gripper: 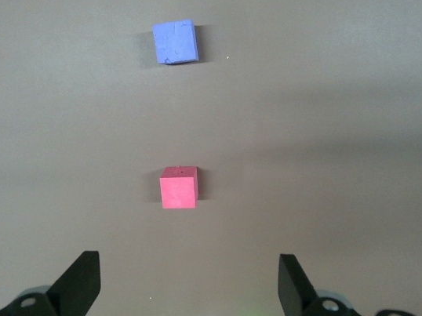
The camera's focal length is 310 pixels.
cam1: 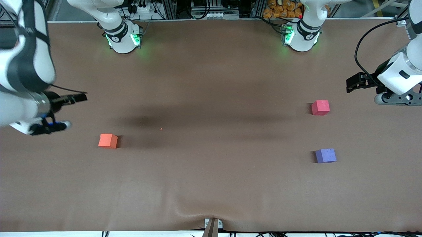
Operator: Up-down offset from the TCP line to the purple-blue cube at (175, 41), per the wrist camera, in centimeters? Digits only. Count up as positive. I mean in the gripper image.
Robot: +21.2
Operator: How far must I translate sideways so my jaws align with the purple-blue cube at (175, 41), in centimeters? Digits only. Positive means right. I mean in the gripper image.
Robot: -4.2
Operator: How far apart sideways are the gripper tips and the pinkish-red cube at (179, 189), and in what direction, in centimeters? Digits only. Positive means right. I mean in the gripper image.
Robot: -4.1
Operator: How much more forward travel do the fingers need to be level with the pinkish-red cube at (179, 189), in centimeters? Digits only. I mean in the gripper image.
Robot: 37.0
